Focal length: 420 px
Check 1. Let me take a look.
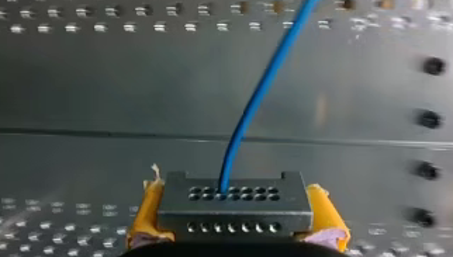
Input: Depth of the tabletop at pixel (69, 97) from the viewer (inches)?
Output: 11.3 in.
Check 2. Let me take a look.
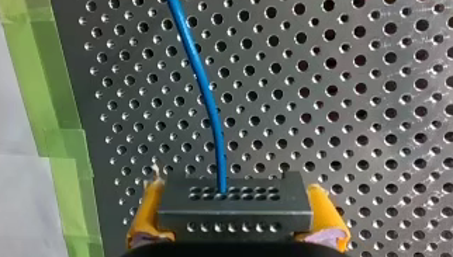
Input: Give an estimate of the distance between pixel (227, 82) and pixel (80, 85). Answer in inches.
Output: 5.0 in.
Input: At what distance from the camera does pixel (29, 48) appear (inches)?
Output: 14.2 in.
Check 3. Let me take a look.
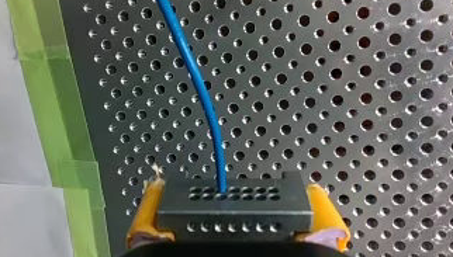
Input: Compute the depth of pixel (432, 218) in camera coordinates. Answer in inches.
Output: 12.7 in.
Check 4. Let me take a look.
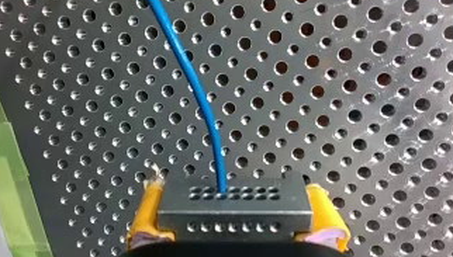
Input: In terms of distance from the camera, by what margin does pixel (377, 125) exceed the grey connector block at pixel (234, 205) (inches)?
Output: 6.8 in.
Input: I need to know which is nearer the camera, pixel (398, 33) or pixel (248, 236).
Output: Pixel (248, 236).
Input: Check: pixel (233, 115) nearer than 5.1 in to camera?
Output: No.
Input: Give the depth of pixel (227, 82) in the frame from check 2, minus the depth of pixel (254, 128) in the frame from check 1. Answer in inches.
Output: 2.5 in.
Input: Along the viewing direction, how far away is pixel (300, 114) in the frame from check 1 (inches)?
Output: 10.2 in.
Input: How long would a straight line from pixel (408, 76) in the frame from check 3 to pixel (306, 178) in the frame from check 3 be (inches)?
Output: 4.3 in.
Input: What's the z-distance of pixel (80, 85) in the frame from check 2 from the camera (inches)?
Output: 14.2 in.
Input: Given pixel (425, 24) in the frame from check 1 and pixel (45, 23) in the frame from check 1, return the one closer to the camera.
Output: Pixel (425, 24) in the frame from check 1.
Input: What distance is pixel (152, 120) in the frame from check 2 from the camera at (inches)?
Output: 13.9 in.
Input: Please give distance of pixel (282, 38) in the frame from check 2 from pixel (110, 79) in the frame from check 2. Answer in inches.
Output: 5.8 in.
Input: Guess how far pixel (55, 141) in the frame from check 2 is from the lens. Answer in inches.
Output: 15.1 in.
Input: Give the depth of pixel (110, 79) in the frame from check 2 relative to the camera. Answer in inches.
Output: 14.0 in.
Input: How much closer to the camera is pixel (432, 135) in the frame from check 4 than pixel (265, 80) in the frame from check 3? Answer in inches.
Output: 2.2 in.
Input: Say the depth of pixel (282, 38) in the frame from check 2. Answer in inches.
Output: 12.2 in.
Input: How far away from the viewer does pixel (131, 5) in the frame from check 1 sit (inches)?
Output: 10.4 in.
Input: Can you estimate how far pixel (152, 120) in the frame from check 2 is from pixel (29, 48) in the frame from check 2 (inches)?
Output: 4.8 in.
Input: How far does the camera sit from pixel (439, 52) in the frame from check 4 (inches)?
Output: 10.0 in.
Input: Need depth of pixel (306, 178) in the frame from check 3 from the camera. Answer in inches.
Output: 13.4 in.
